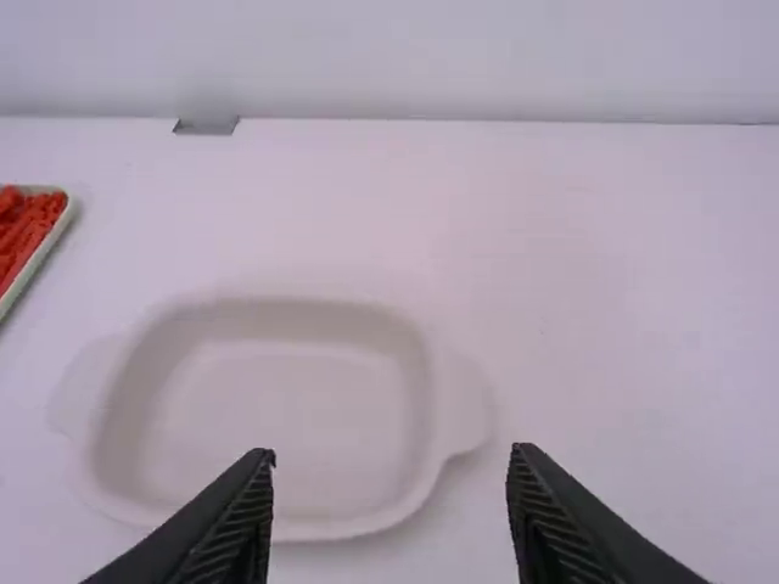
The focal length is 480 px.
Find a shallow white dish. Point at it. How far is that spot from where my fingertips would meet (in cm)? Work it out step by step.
Where the fingertips would meet: pixel (394, 472), depth ~ 9.5 cm
Shallow white dish: pixel (342, 382), depth ~ 30.6 cm
Forward = object depth - fingertip depth = 30.6 - 9.5 = 21.1 cm
Right of the fingertips ~ -3.2 cm
Down from the fingertips ~ 2.0 cm
Straight-line distance = sqrt(forward**2 + right**2 + down**2) = sqrt(21.1**2 + (-3.2)**2 + 2.0**2) = 21.4 cm
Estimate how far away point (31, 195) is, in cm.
41.7
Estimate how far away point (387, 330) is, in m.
0.307
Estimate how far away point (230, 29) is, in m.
0.459
